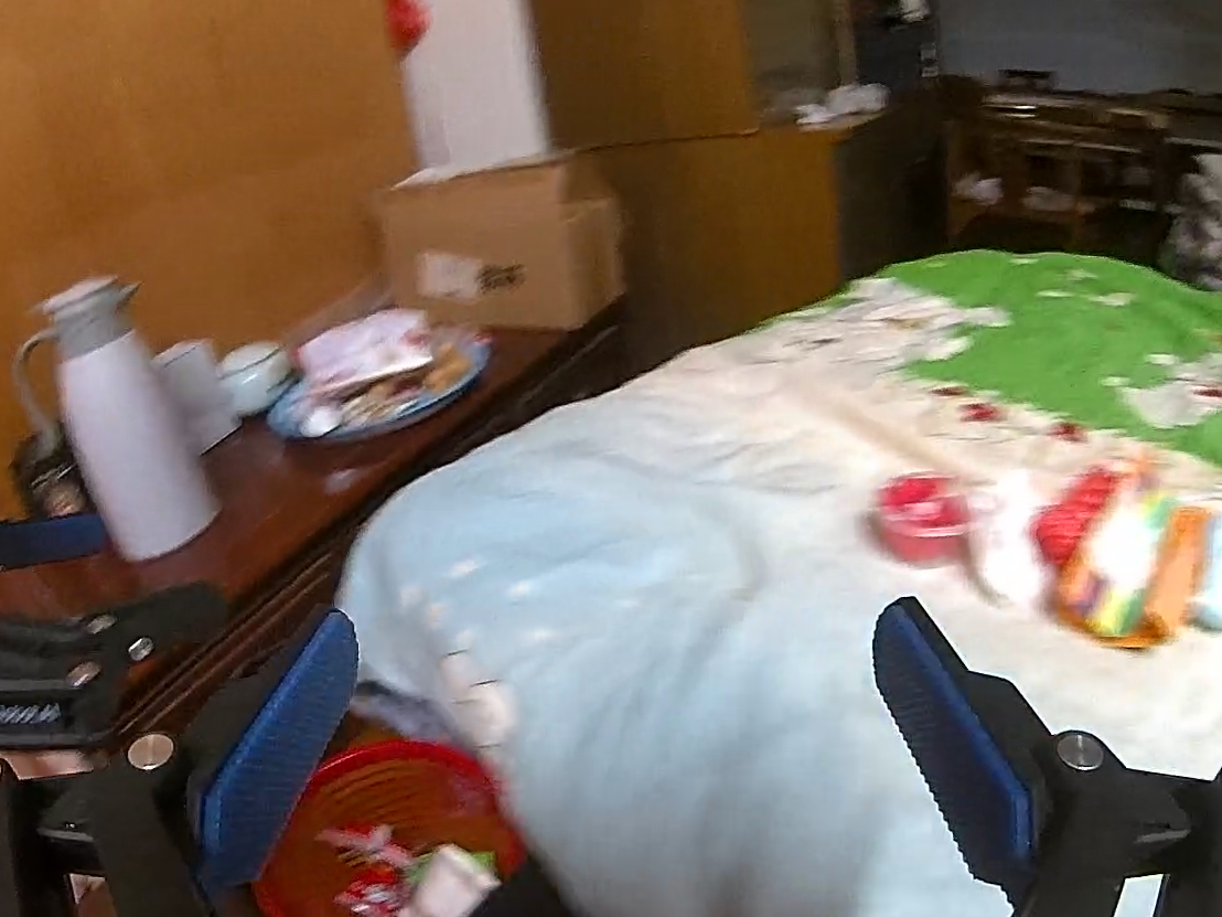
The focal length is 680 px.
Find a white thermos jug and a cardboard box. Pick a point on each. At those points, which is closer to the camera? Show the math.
White thermos jug: at (127, 430), depth ≈ 58.2 cm
Cardboard box: at (513, 246), depth ≈ 105.5 cm
Comparison: 58.2 < 105.5
Closer to the camera: white thermos jug
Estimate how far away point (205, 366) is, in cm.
85.4
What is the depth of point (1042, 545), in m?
0.298
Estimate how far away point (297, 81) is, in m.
1.013
